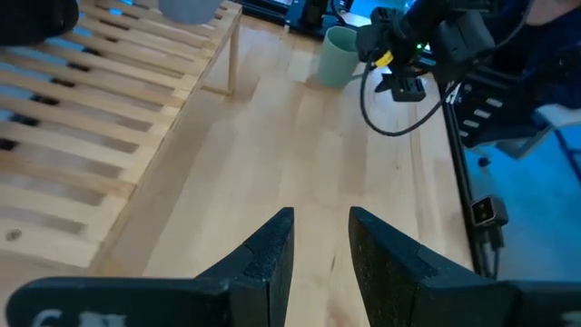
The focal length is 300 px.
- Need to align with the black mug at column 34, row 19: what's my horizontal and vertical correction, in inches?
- left: 10.0 inches; up: 3.6 inches
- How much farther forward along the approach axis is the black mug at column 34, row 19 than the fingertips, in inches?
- 8.1 inches
